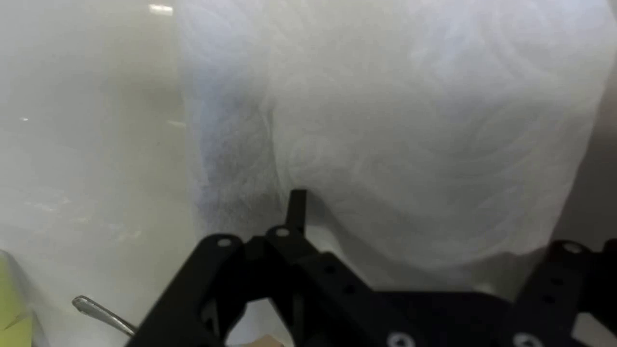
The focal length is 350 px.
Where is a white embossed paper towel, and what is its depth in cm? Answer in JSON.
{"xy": [409, 120], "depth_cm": 13.8}
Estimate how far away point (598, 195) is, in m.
0.133
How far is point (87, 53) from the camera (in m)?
0.167
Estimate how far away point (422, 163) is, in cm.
14.4
